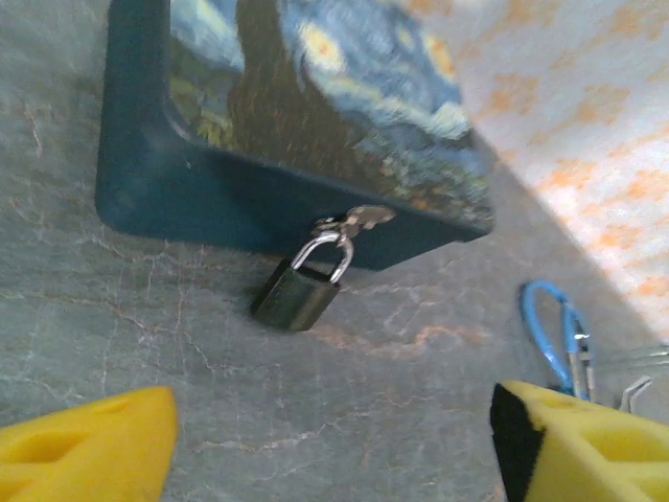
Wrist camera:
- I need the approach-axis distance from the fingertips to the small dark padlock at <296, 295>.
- About 8.2 cm.
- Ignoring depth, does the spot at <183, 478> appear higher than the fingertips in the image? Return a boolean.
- False.
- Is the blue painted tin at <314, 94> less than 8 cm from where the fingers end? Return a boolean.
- false
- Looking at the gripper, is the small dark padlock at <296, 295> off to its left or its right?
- Left for the small dark padlock at <296, 295>.
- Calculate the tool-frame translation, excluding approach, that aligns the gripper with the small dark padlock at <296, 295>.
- You'd move 1.7 cm to the left and 2.2 cm down.
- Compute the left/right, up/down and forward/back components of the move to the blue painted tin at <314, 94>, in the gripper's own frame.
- The TCP reaches the blue painted tin at <314, 94> after a tool-frame translation of 0.8 cm to the left, 5.9 cm up and 8.6 cm forward.
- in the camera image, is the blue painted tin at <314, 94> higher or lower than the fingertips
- The blue painted tin at <314, 94> is higher in the camera image.
